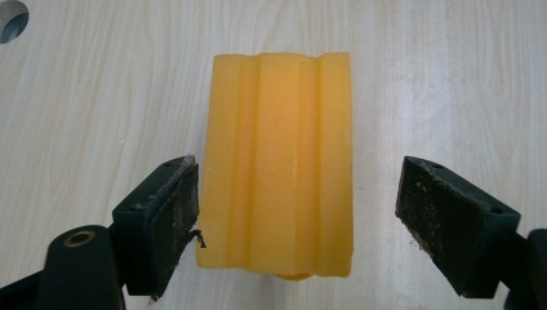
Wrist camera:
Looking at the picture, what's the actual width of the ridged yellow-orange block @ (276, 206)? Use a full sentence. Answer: The real-world width of the ridged yellow-orange block @ (276, 206) is close to 6.9 cm.
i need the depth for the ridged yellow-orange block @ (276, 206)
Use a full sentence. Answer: The camera sees the ridged yellow-orange block @ (276, 206) at a depth of 12.6 cm.
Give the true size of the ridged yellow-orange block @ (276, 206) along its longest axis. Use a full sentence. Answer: The overall length of the ridged yellow-orange block @ (276, 206) works out to 10.5 cm.
